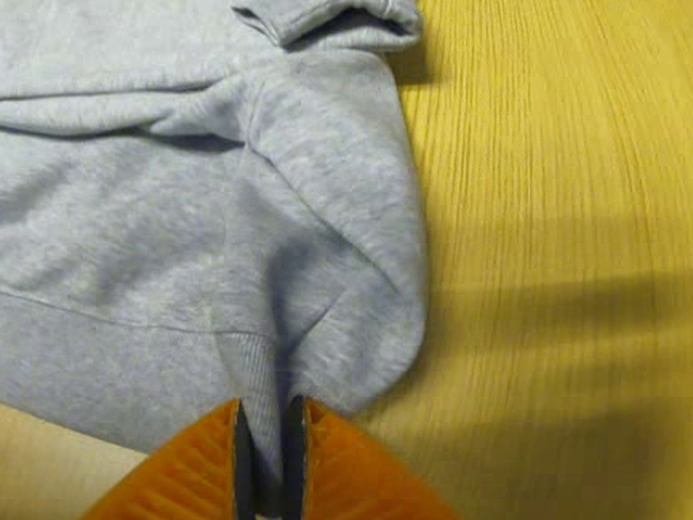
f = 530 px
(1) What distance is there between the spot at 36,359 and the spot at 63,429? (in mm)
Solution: It comes to 33 mm.
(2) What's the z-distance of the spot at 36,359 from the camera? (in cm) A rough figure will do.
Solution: It's roughly 17 cm from the lens.
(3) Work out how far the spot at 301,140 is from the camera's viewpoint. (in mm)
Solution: It's 189 mm away.
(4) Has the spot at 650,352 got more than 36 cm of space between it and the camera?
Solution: No.
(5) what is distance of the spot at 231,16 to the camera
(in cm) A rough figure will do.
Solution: It's 25 cm away.
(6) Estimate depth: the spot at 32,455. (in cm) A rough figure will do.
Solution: Estimated at 15 cm.
